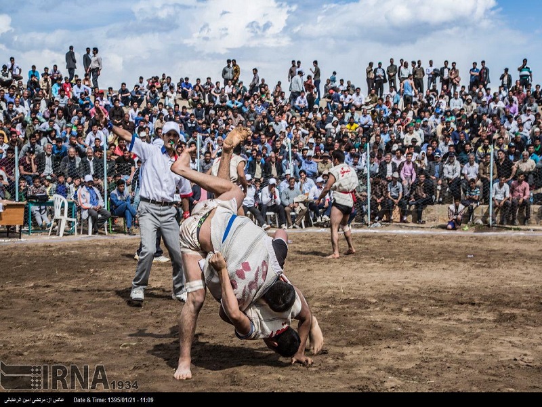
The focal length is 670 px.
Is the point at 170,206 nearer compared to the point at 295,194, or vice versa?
the point at 170,206

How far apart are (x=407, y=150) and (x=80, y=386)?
16524mm

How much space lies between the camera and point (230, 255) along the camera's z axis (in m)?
5.25

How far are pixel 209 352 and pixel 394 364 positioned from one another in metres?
1.70

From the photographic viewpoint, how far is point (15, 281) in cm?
991

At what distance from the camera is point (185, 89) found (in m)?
26.9

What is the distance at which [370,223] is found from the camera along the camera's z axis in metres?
18.6

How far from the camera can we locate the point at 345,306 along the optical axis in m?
7.98

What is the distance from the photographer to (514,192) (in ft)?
60.4

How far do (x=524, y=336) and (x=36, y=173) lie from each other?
45.5 ft

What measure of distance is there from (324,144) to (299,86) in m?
5.44

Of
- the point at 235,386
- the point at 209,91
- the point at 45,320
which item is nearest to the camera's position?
the point at 235,386

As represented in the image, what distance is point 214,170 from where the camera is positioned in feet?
26.6

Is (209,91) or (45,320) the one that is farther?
(209,91)

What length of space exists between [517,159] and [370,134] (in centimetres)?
527

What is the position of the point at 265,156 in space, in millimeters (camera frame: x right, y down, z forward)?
(-152, -1409, 20125)

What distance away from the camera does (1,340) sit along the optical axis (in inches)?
256

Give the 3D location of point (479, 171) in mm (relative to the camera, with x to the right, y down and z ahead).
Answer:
(5901, -912, 19047)

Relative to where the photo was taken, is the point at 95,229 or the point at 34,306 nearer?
the point at 34,306

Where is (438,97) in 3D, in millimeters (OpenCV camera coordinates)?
(6744, -4282, 27156)

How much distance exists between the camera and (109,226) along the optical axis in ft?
56.2

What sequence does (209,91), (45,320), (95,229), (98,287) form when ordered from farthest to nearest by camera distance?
1. (209,91)
2. (95,229)
3. (98,287)
4. (45,320)

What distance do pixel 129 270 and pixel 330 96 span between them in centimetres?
1809
